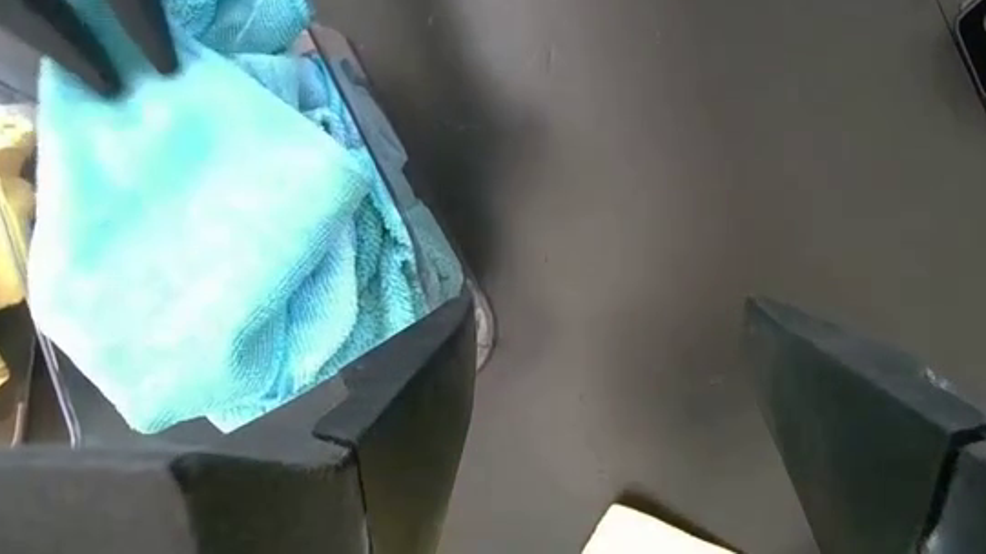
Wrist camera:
- What horizontal direction, left or right, takes the yellow cloth at [0, 141] to the soft blue towel at [225, 274] in this picture?
- right
- To drag the yellow cloth at [0, 141] across to the soft blue towel at [225, 274], does it go up or down in the image?
- down
- Tell me: is the yellow cloth at [0, 141] closer to or farther from the camera than the soft blue towel at [225, 274]?
- farther
